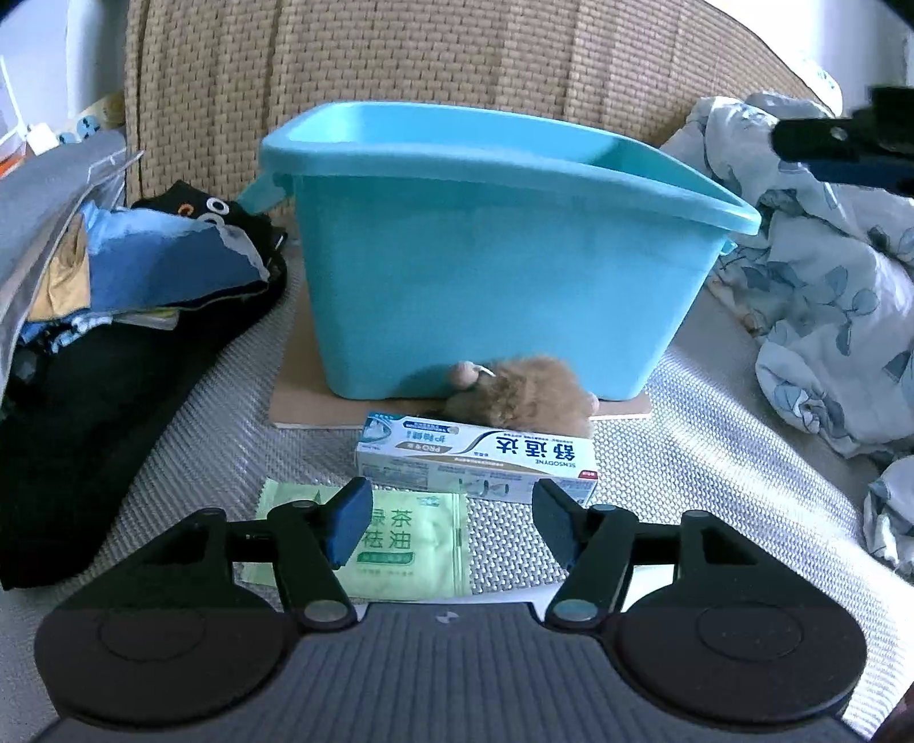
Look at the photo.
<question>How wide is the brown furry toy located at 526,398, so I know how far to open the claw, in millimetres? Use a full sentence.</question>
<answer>To fit around the brown furry toy located at 526,398, the fingers should spread 38mm.</answer>
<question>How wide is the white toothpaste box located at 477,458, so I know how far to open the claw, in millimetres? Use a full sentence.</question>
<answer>To fit around the white toothpaste box located at 477,458, the fingers should spread 35mm.</answer>
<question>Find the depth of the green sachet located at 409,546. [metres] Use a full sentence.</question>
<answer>From the viewpoint of this photo, the green sachet located at 409,546 is 0.182m away.</answer>
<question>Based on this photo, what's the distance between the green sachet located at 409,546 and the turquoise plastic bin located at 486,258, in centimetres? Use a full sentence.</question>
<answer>Between the green sachet located at 409,546 and the turquoise plastic bin located at 486,258, the distance is 13.4cm.</answer>
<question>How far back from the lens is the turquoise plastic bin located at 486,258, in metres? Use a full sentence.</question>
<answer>Seen from the camera, the turquoise plastic bin located at 486,258 lies at a depth of 0.185m.</answer>
